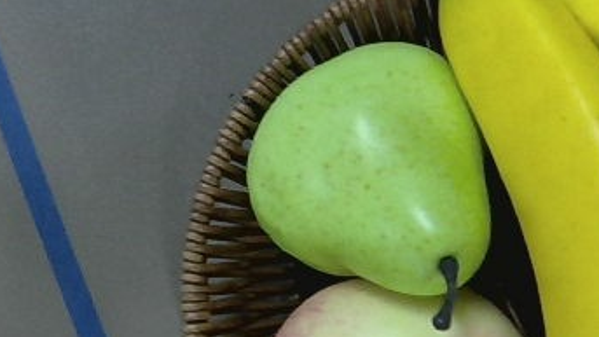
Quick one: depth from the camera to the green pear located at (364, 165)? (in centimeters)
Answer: 22.3 centimeters.
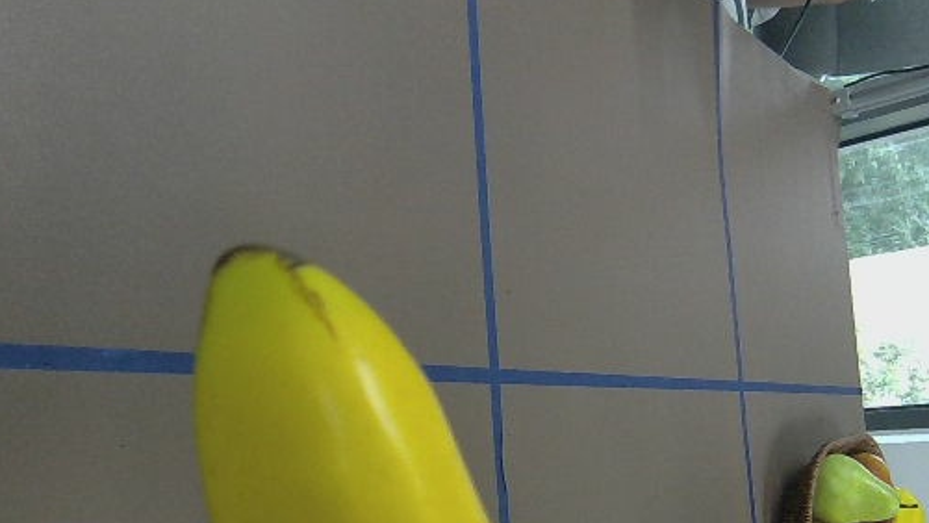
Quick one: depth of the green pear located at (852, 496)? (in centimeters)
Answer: 92.6 centimeters.
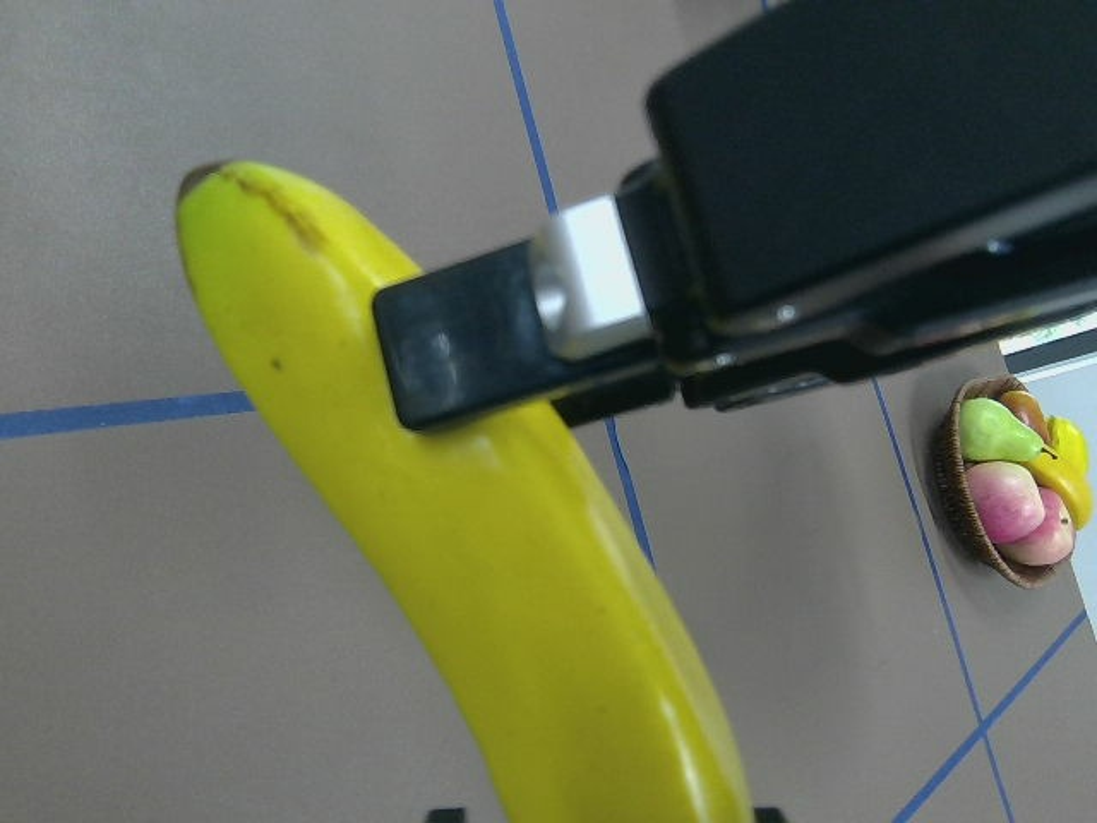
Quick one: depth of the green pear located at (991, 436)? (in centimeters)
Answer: 88.4 centimeters.
